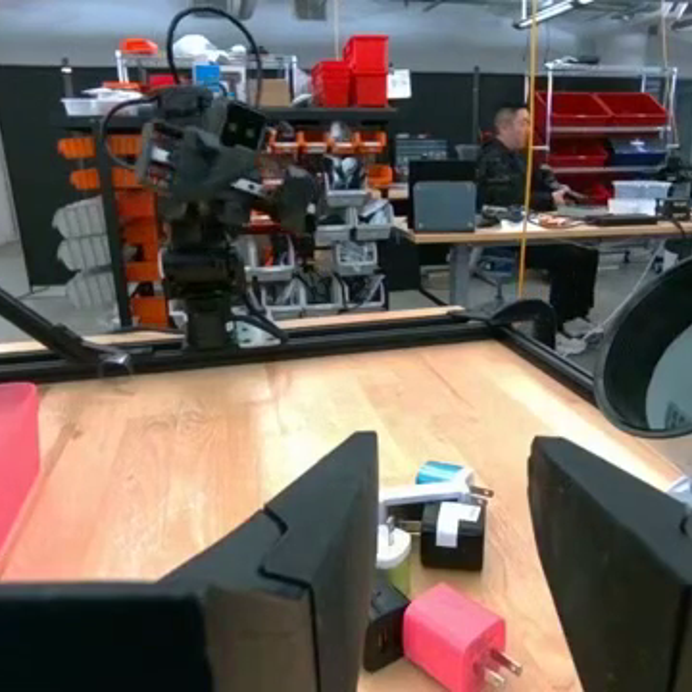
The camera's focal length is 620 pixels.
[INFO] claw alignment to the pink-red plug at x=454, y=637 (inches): right 0.7 and down 6.5
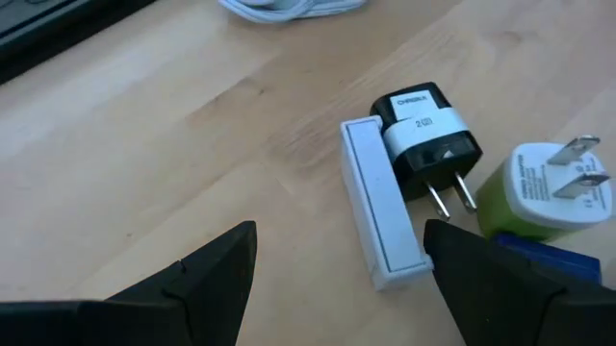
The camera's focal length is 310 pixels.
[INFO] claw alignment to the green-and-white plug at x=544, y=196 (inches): right 2.7 and up 0.5
